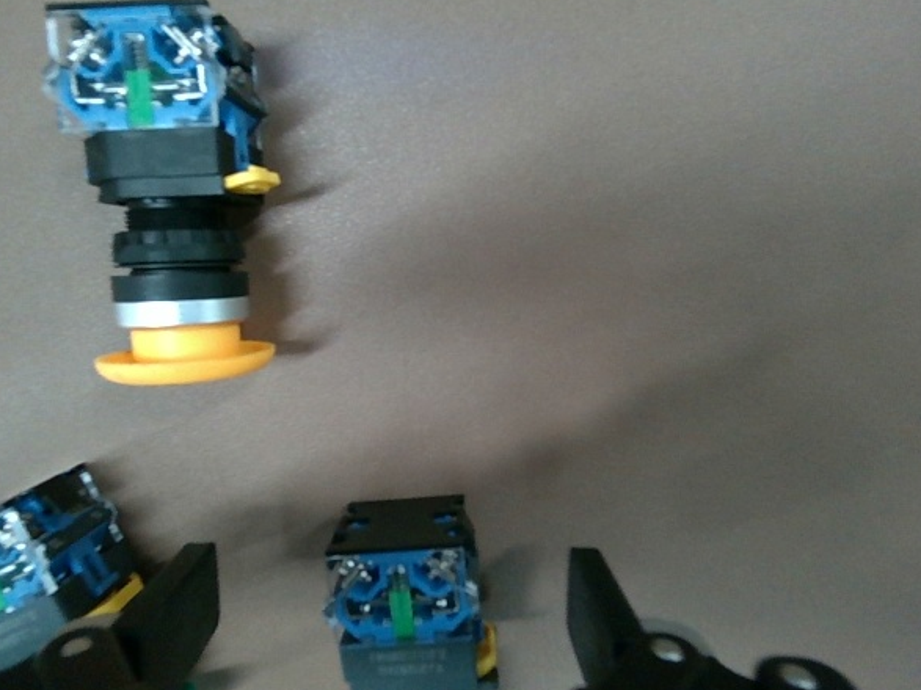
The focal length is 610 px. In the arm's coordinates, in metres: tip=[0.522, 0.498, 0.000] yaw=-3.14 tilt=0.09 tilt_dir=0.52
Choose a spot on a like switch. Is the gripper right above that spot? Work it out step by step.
Like switch: pixel (402, 612)
Spot straight below the gripper: (398, 560)
Error right in the picture ≈ 0.004 m
Error up in the picture ≈ -0.001 m
Picture right, in the arm's axes = (cos(yaw), sin(yaw)) = (cos(-3.14), sin(-3.14)) = (-1.000, -0.002)
Picture up, in the arm's axes = (-sin(yaw), cos(yaw)) = (0.002, -1.000)
Move = error right × picture right + error up × picture up = 0.004 × (-1.000, -0.002) + (-0.001) × (0.002, -1.000) = (-0.004, 0.001) m
New position = tip + move = (0.522, 0.498) + (-0.004, 0.001) = (0.518, 0.499) m
Distance to move = √((-0.004)² + 0.001²) = 0.004 m
Lined up (within 0.02 m)? 0.004 < 0.02, so yes
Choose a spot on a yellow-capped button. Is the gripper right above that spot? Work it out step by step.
Yellow-capped button: pixel (160, 195)
Spot straight below the gripper: (398, 560)
Error right in the picture ≈ -0.043 m
Error up in the picture ≈ 0.095 m
Picture right, in the arm's axes = (cos(yaw), sin(yaw)) = (cos(-3.14), sin(-3.14)) = (-1.000, -0.002)
Picture up, in the arm's axes = (-sin(yaw), cos(yaw)) = (0.002, -1.000)
Move = error right × picture right + error up × picture up = -0.043 × (-1.000, -0.002) + 0.095 × (0.002, -1.000) = (0.043, -0.095) m
New position = tip + move = (0.522, 0.498) + (0.043, -0.095) = (0.565, 0.403) m
Distance to move = √(0.043² + (-0.095)²) = 0.104 m
Lined up (within 0.02 m)? 0.104 ≥ 0.02, so no
